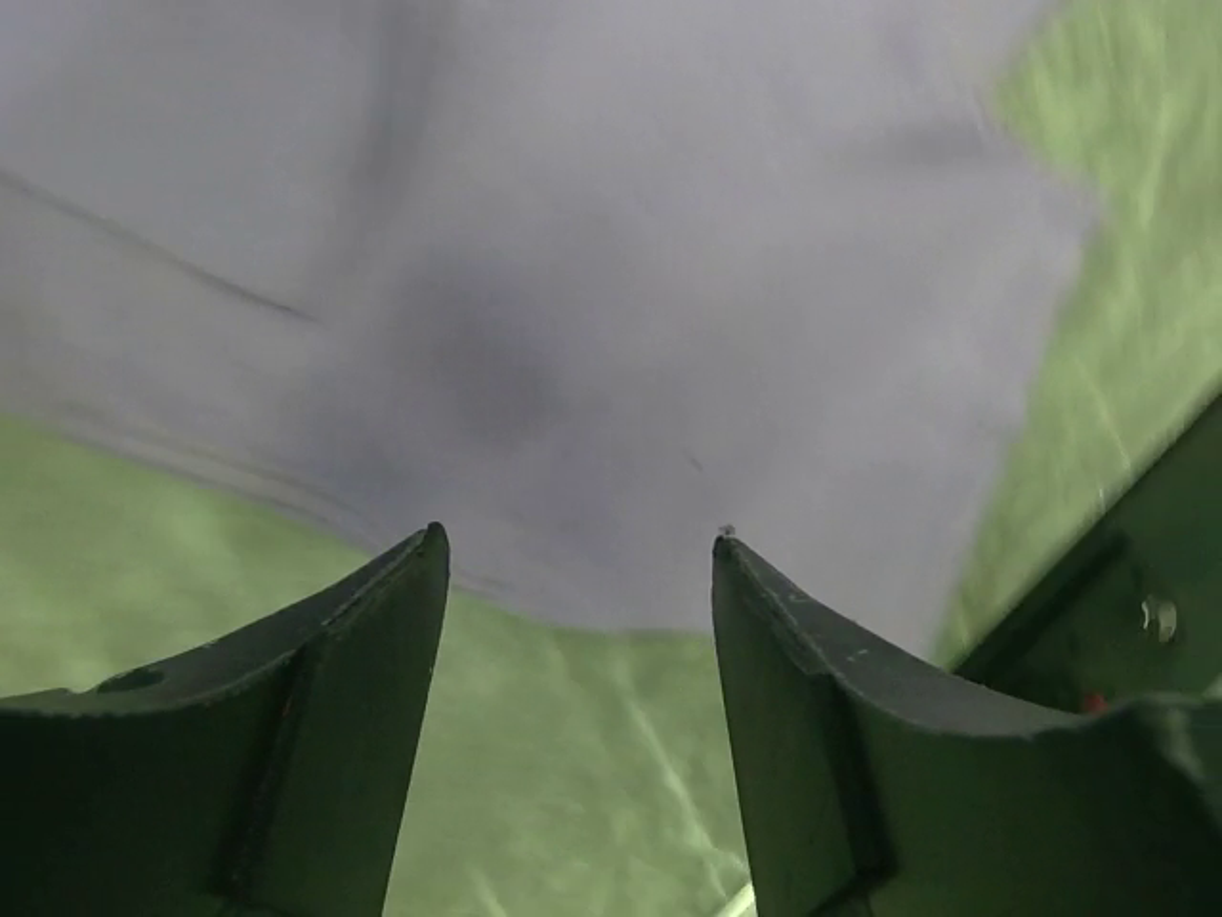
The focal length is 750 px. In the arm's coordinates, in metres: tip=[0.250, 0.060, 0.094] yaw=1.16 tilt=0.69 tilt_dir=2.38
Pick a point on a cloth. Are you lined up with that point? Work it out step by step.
Cloth: pixel (634, 277)
Where the gripper would land if lowered vertically: (513, 453)
Offset right in the image ≈ 0.039 m
Offset up in the image ≈ 0.053 m
Image right, in the arm's axes = (cos(yaw), sin(yaw)) = (cos(1.16), sin(1.16)) = (0.399, 0.917)
Image up, in the arm's axes = (-sin(yaw), cos(yaw)) = (-0.917, 0.399)
Move = offset right × image right + offset up × image up = 0.039 × (0.399, 0.917) + 0.053 × (-0.917, 0.399) = (-0.033, 0.057) m
Goal = tip + move = (0.250, 0.060) + (-0.033, 0.057) = (0.217, 0.117) m
Distance to move = √((-0.033)² + 0.057²) = 0.066 m
Lined up (within 0.02 m)? 0.066 ≥ 0.02, so no
